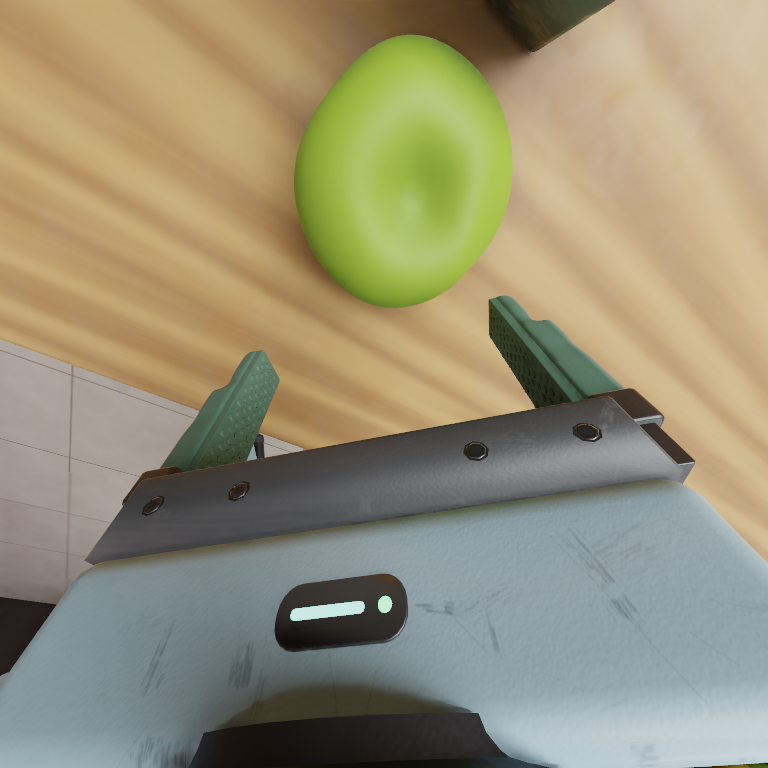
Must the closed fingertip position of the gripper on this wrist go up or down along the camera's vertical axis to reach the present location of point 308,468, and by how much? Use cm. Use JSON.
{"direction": "down", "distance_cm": 3.9}

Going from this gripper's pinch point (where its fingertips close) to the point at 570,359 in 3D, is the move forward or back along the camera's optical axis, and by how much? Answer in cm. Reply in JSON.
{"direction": "back", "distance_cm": 5.9}

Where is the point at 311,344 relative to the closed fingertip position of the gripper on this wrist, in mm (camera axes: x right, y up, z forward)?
(-59, 14, 113)

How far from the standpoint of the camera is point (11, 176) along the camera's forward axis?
187 mm

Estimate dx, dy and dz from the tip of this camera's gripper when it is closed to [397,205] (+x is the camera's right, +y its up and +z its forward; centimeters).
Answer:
(1.1, 6.7, -0.3)

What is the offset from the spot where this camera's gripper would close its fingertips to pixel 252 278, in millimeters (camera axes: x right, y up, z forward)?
(-95, 59, 77)

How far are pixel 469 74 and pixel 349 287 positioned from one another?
0.336 ft

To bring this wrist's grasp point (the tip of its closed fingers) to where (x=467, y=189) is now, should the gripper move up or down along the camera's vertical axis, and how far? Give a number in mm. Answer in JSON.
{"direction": "up", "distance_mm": 70}

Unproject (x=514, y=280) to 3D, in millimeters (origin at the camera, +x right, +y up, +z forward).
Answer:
(102, 81, 235)

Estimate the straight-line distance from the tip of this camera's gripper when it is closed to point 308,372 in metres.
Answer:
0.146

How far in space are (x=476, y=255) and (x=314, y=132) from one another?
0.321ft

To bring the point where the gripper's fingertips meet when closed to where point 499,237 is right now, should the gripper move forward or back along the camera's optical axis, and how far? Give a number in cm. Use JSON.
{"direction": "forward", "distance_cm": 6.5}

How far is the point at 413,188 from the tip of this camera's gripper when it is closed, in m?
0.077

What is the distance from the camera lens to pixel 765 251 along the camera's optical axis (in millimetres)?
227

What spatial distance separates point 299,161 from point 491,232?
0.344 feet

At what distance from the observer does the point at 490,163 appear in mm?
138

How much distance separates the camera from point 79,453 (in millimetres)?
1527

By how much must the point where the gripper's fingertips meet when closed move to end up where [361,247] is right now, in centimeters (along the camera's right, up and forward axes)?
(-0.7, 4.6, -0.3)

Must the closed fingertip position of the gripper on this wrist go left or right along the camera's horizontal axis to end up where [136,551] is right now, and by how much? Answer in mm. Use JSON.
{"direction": "left", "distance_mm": 44}

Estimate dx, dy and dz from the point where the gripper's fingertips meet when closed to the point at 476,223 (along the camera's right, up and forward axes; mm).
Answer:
(50, 59, 0)
